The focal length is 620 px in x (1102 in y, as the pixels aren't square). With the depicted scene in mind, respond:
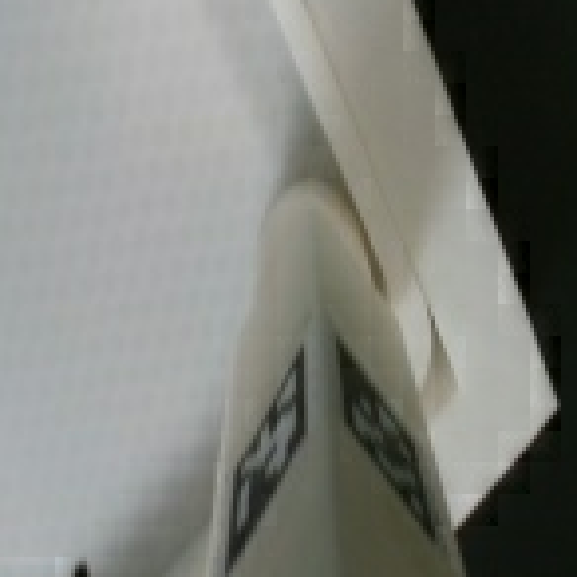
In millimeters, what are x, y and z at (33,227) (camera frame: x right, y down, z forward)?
(-73, -10, 184)

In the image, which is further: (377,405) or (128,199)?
(128,199)

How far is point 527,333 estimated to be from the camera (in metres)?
0.166

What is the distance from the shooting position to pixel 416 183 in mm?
157

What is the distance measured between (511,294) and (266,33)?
7.8cm

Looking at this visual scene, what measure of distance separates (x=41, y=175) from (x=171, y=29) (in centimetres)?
4.5

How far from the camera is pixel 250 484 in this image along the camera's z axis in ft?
0.351

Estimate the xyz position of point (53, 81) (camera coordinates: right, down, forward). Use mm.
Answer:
(-65, -32, 176)

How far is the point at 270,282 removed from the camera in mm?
155

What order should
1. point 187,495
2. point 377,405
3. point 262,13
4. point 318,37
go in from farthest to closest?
point 187,495 > point 262,13 > point 318,37 > point 377,405

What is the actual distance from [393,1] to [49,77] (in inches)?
3.75

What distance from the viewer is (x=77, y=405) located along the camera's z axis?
7.66 inches

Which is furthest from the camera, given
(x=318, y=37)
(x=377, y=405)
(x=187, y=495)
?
(x=187, y=495)

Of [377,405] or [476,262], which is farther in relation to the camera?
[476,262]

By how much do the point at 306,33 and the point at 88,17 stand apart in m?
0.063

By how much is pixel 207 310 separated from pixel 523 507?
0.111 m

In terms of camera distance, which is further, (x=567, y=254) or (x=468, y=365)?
(x=567, y=254)

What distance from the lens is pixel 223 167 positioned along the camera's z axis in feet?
0.597

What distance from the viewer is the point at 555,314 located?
0.193 m

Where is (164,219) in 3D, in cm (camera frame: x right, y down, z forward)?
(-3.6, -1.1, 18.4)

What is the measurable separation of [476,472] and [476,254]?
36 mm

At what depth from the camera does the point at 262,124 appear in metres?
0.180

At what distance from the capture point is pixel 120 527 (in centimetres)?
20.3
